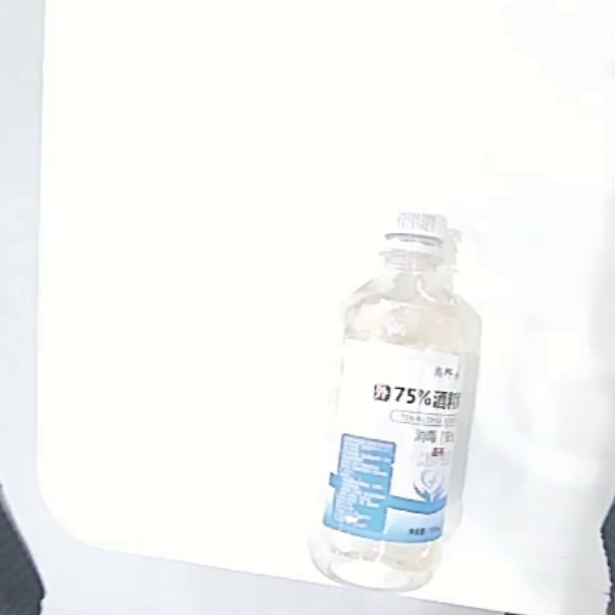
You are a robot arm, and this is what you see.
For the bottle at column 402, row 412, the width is 6.7 centimeters.
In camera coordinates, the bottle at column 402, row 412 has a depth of 31.2 centimeters.
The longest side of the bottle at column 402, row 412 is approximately 17.8 centimeters.
